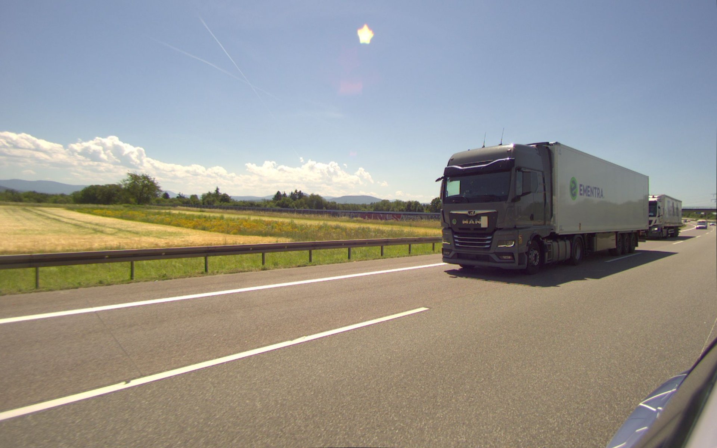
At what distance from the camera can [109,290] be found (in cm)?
821

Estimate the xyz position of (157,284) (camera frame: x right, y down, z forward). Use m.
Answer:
(-4.76, 1.51, 8.98)

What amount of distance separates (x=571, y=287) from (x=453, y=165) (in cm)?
495

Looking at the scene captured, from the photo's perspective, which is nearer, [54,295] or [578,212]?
[54,295]

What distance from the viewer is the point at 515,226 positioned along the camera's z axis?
10216 mm

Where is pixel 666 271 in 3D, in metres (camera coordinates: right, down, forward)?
(9.16, 1.48, 10.88)

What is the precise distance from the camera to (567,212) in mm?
12098

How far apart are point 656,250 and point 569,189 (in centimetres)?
1080

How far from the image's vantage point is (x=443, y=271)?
1108 cm

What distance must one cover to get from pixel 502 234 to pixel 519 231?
0.45 m

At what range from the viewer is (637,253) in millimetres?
17134

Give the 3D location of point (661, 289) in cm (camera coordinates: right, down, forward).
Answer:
(678, 147, 817)

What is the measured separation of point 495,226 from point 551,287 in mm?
2537

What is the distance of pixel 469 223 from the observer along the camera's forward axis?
1118cm

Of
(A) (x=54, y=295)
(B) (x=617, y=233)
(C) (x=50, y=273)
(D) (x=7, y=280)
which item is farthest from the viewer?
(B) (x=617, y=233)

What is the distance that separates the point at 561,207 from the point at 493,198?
2.95 m

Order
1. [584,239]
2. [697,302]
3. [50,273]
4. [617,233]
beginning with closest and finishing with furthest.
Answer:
1. [697,302]
2. [50,273]
3. [584,239]
4. [617,233]

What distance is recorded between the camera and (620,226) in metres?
16.5

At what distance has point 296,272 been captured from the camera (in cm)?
1106

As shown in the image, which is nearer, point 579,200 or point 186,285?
point 186,285

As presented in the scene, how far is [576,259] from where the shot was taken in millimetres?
12953

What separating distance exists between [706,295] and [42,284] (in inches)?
614
